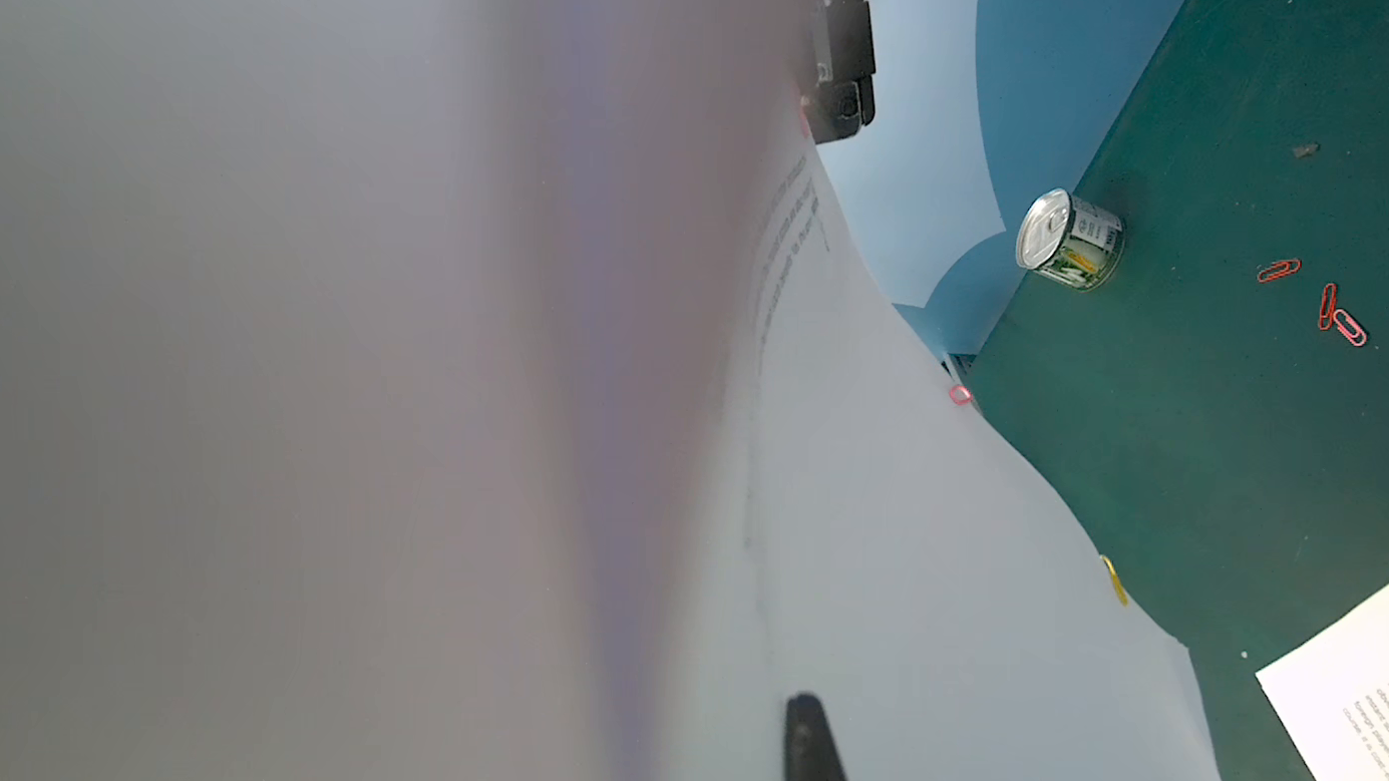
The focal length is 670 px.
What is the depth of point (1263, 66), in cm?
52.9
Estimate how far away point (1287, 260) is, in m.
0.458
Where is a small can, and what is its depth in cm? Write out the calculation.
Location: (1070, 247)
Edge pixels: (1023, 220), (1118, 260)
Size in pixels = √((1118 - 1023)² + (260 - 220)²) = 103 px
Physical size ≈ 9.2 cm
Depth = focal length × physical size / size in pixels = 670 × 9.2 / 103 = 59.8 cm
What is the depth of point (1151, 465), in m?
0.515
